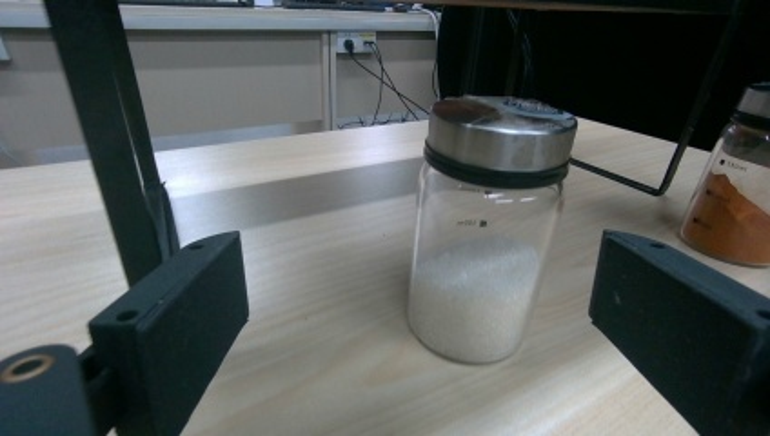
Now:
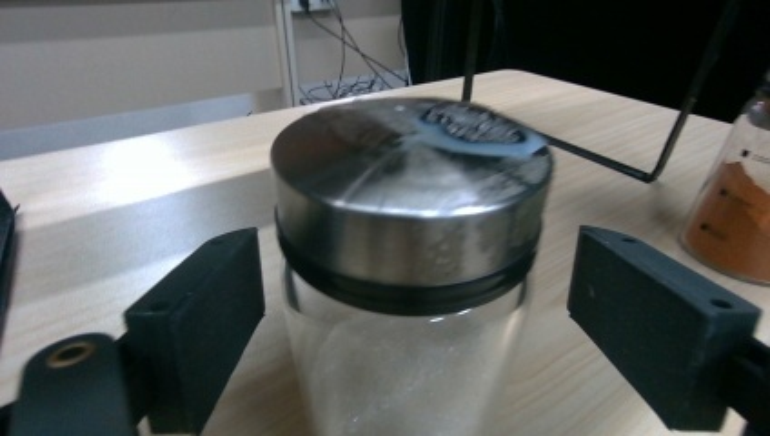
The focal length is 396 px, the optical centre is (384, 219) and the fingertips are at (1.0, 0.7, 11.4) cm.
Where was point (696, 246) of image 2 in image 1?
[691, 237]
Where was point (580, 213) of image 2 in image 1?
[596, 213]
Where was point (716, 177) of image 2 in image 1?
[705, 183]
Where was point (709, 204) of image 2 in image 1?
[699, 203]
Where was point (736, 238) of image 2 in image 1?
[719, 228]
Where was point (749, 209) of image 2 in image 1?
[727, 204]
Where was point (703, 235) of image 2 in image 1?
[695, 227]
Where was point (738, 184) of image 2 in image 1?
[719, 185]
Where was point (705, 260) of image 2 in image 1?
[698, 247]
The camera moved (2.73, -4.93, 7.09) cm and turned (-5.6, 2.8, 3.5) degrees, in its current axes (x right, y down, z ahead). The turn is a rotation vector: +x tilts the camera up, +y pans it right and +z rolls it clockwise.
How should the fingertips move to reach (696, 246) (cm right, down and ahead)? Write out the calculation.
In image 1: (691, 237)
Lens distortion: small
Corrected for the turn = (691, 237) rotated by (5.6, -2.8, -3.5) degrees = (661, 181)
Shift in y = 181 - 246 = -65 px
Pixels from centre = 181 - 219 = -38 px
Depth = (focal length * move down - pixels from centre * move ahead) / shift = (396 * (-4.93) - (-38) * 7.09) / (-65) = (-1952.28 - (-269.42)) / (-65) = -1682.86 / (-65) = 25.9 cm
Right of the camera: about 20.6 cm
Down from the camera: about 1.8 cm
Offset = (right, down, depth) - fingertips = (20.6, 1.8, 25.9) - (1.0, 0.7, 11.4) = (19.6, 1.1, 14.5) cm
Between the fingers? no
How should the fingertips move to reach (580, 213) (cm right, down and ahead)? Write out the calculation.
In image 1: (596, 213)
Lens distortion: small
Corrected for the turn = (596, 213) rotated by (5.6, -2.8, -3.5) degrees = (571, 163)
Shift in y = 163 - 213 = -50 px
Pixels from centre = 163 - 219 = -56 px
Depth = (focal length * move down - pixels from centre * move ahead) / shift = (396 * (-4.93) - (-56) * 7.09) / (-50) = (-1952.28 - (-397.04)) / (-50) = -1555.24 / (-50) = 31.1 cm
Right of the camera = (x - centre x) * depth / focal length = (580 - 384) * 31.1 / 396 = 15.4 cm
Down from the camera = (y - centre y) * depth / focal length = (213 - 219) * 31.1 / 396 = -0.5 cm
Offset = (right, down, depth) - fingertips = (15.4, -0.5, 31.1) - (1.0, 0.7, 11.4) = (14.4, -1.2, 19.7) cm
Between the fingers? no
